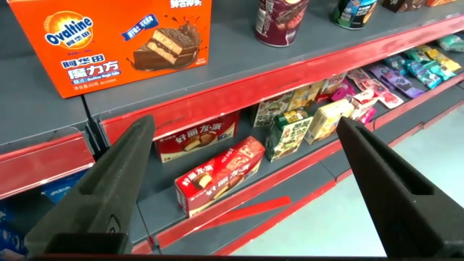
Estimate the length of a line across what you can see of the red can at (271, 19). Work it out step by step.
Actual span: about 6.1 cm
Edges: (257, 17), (298, 24)
Apparent span = sqrt((298 - 257)^2 + (24 - 17)^2) = 42 px
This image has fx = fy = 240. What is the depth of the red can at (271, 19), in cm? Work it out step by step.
Depth = focal length * actual span / apparent span = 240 * 6.1 / 42 = 34.9 cm
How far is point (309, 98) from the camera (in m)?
0.816
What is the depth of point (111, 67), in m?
0.250
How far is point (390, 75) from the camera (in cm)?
99.0
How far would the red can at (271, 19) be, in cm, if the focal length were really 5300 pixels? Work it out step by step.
Depth = focal length * actual span / apparent span = 5300 * 6.1 / 42 = 769.8 cm
